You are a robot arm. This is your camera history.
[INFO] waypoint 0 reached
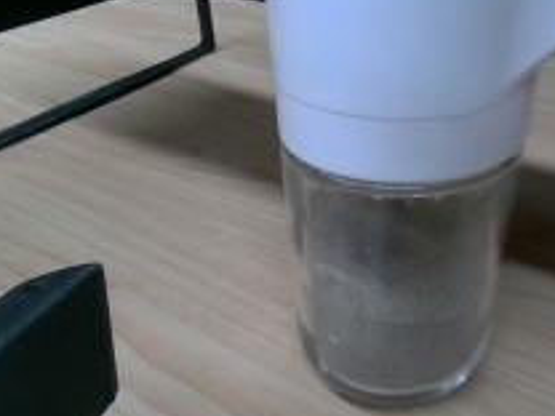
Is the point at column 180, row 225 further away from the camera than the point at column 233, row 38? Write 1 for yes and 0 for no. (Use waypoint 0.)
0
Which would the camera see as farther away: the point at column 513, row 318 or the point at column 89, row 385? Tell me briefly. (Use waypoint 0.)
Looks like the point at column 513, row 318.
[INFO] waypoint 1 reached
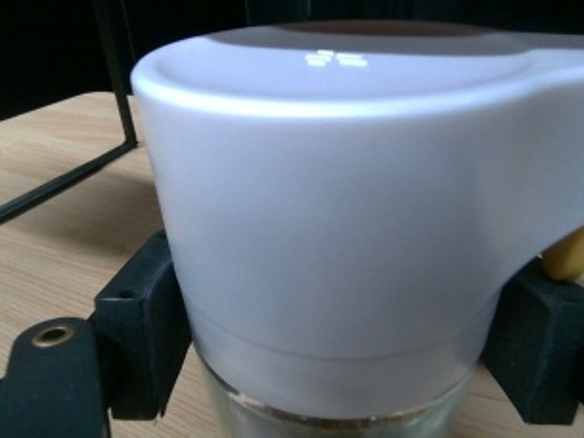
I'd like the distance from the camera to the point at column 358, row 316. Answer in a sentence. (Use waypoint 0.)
Its depth is about 122 mm.
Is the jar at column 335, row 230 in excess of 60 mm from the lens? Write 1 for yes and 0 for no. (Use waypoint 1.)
0
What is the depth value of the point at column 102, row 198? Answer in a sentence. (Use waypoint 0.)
I'd say 233 mm.
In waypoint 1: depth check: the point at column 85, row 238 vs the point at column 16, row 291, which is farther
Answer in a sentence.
The point at column 85, row 238 lies farther out.
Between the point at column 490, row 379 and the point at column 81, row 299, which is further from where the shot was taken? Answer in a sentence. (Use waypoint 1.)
It would be the point at column 81, row 299.
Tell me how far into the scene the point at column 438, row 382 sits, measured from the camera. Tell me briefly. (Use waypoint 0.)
Maybe 133 mm.
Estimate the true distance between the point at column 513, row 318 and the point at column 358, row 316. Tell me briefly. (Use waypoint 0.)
roughly 64 mm
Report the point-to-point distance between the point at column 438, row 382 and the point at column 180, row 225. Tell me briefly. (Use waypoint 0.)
approx 114 mm
